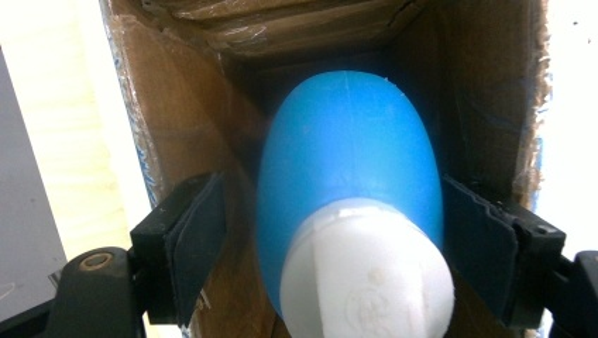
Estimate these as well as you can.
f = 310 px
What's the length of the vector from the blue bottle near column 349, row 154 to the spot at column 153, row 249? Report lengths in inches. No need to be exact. 2 inches.
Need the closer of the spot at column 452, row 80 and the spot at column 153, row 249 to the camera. The spot at column 153, row 249.
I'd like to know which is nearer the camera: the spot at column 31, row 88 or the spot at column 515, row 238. The spot at column 515, row 238.
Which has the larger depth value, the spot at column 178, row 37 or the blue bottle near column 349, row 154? The spot at column 178, row 37.
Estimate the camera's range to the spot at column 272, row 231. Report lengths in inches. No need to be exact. 3 inches.
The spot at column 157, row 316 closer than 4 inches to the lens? Yes.
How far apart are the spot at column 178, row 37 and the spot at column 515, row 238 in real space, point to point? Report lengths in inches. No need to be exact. 4 inches.
